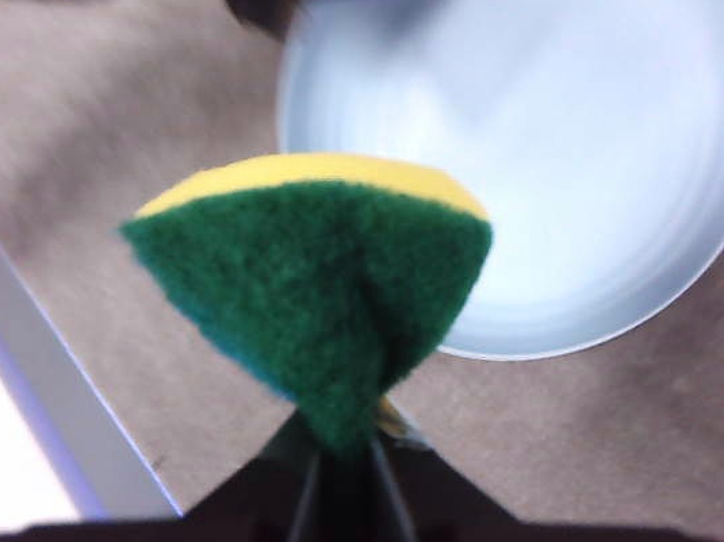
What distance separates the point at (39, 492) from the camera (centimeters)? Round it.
Roughly 36 centimetres from the viewpoint.
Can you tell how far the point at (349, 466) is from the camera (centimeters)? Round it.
Its depth is about 10 centimetres.
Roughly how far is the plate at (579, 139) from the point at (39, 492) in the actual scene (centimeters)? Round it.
That's roughly 36 centimetres.
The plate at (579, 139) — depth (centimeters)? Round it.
It's 30 centimetres away.
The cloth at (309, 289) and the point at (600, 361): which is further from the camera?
The point at (600, 361) is further.
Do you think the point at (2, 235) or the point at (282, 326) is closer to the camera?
The closer one is the point at (282, 326).
